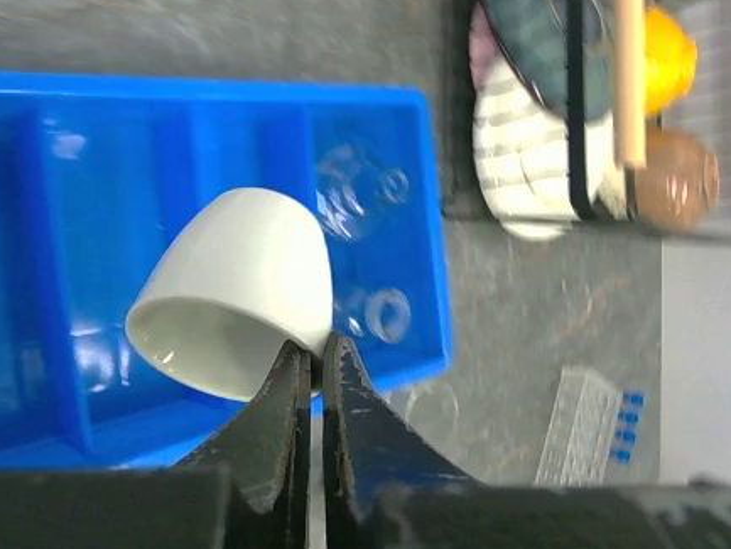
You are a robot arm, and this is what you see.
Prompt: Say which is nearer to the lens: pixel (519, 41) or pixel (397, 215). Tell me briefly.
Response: Pixel (397, 215), it seems.

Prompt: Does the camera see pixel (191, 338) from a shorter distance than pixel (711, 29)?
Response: yes

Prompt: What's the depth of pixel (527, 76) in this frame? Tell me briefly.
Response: 57.2 centimeters from the camera.

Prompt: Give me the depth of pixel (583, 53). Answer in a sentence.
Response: That's 47.0 centimeters.

